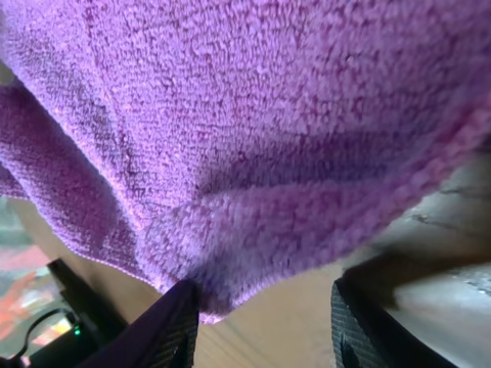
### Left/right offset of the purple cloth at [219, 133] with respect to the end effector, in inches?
0.5 left

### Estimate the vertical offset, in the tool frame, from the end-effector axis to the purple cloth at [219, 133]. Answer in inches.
1.7 up

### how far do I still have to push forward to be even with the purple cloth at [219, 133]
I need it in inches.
1.0

